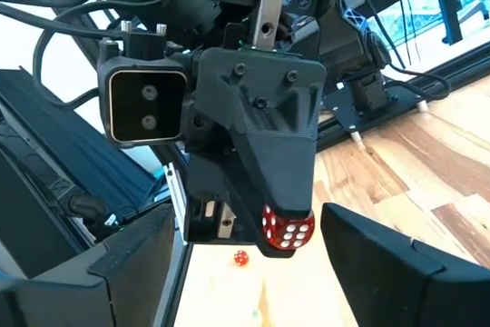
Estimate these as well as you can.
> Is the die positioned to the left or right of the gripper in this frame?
right
